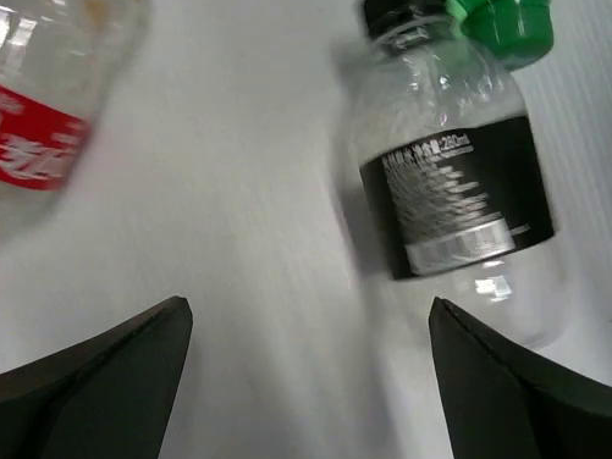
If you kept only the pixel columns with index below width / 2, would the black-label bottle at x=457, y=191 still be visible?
no
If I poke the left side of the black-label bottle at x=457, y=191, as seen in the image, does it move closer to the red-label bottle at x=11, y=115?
no
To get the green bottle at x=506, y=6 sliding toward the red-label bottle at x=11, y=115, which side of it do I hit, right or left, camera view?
right
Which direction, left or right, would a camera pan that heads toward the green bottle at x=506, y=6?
right
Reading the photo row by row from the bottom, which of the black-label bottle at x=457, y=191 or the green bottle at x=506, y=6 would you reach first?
the black-label bottle
